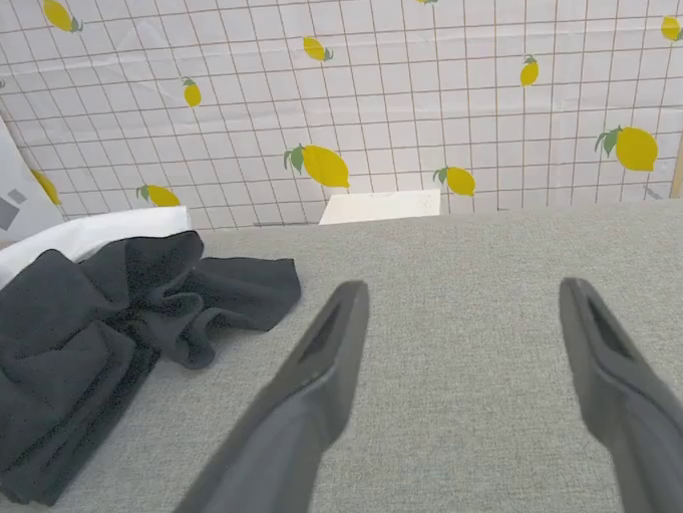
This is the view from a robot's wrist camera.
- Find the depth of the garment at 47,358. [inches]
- About 10.6 inches from the camera.
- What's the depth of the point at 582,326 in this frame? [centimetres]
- About 9.8 centimetres.
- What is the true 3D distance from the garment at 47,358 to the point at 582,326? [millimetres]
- It comes to 259 millimetres.
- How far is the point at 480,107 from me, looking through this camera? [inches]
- Approximately 33.4 inches.
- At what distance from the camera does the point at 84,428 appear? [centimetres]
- It's 27.9 centimetres away.
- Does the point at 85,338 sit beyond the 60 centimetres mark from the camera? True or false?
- False.
